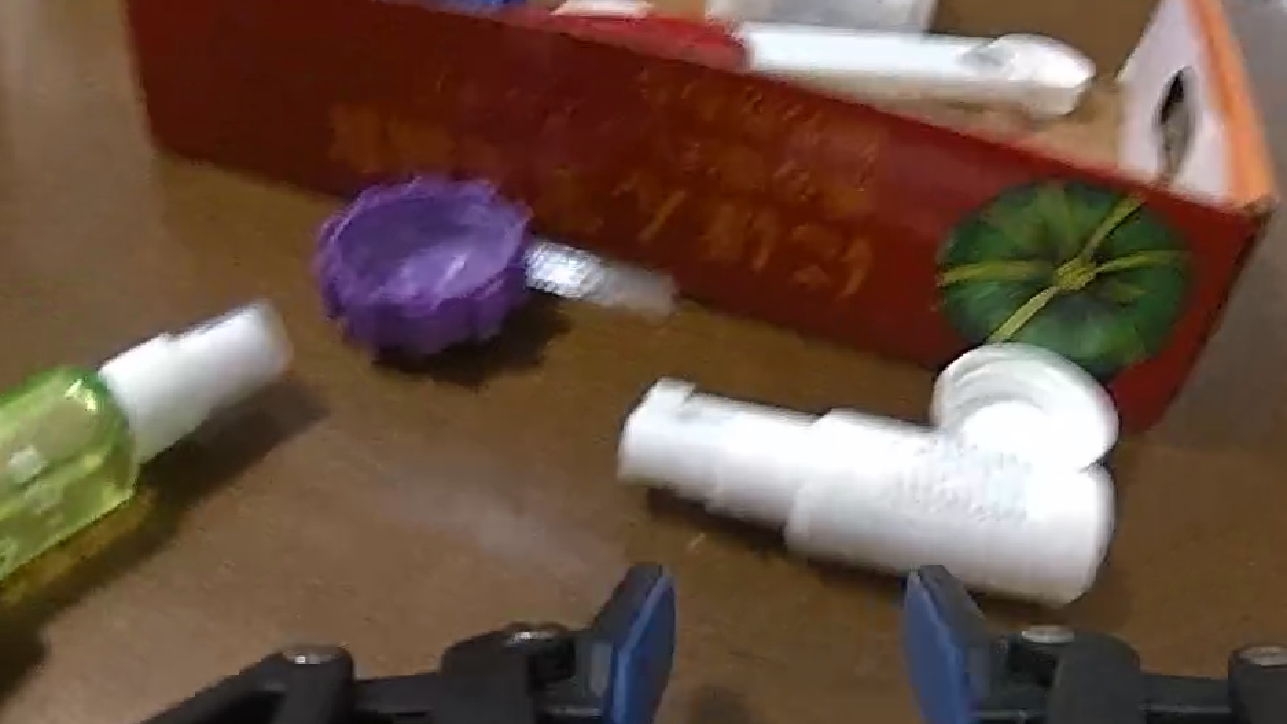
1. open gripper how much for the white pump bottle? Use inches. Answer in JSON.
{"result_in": 1.1}
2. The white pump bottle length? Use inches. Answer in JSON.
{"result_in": 3.9}
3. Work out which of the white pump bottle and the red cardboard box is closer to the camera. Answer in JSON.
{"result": "white pump bottle"}
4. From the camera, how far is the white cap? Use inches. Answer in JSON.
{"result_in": 9.2}
